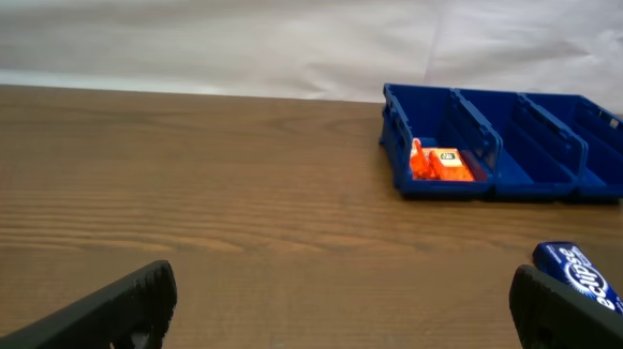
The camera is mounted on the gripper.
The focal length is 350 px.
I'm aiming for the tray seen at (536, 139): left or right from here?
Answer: Right.
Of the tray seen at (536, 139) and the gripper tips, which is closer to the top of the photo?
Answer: The tray seen at (536, 139).
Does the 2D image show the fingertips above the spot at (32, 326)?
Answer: Yes.
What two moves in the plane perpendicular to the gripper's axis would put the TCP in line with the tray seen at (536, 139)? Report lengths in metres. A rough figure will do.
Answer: Right: 0.24 metres, then down: 0.11 metres.
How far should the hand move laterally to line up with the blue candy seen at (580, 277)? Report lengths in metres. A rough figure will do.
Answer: Right: 0.19 metres.
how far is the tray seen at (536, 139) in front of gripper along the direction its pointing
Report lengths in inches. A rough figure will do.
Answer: Roughly 14 inches.
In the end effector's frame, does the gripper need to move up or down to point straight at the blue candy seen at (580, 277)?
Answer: Down.
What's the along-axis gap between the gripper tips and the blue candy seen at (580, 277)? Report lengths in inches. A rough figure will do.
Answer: Roughly 6 inches.
